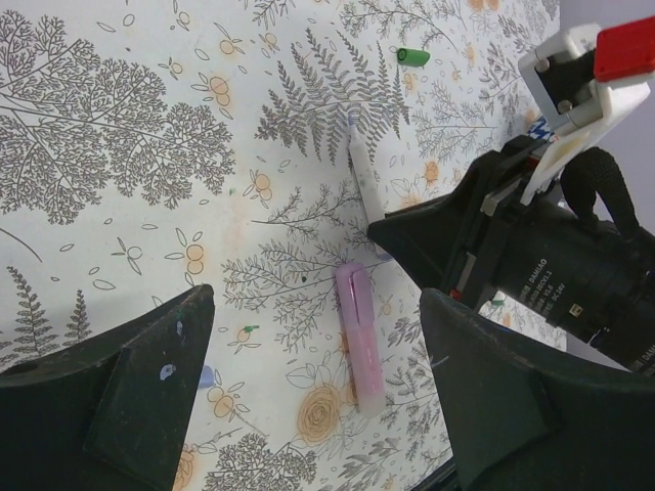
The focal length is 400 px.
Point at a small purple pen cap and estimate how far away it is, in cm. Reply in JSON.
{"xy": [353, 281], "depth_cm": 27.8}
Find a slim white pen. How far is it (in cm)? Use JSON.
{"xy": [364, 176], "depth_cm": 30.7}
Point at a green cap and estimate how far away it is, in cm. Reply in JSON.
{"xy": [407, 56], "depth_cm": 32.7}
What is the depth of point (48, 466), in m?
0.064
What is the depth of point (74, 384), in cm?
6.7
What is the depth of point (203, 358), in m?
0.140
